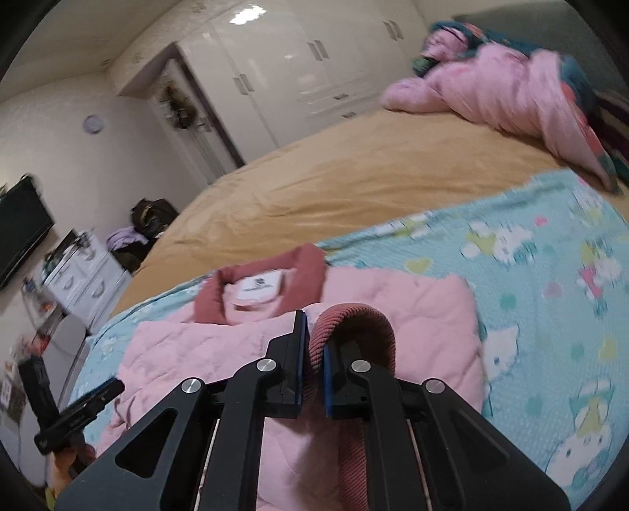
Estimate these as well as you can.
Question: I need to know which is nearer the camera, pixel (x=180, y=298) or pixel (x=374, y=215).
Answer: pixel (x=374, y=215)

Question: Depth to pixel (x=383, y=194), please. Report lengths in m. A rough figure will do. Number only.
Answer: 0.47

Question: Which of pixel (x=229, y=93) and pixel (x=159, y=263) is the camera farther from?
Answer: pixel (x=229, y=93)

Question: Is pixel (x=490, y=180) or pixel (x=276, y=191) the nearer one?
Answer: pixel (x=490, y=180)

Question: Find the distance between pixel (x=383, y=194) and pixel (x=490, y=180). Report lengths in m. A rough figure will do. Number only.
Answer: 0.23

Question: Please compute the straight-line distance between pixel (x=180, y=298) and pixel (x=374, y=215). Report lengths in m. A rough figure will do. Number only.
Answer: 0.46

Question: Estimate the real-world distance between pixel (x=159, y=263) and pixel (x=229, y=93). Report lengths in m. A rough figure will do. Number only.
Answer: 2.04

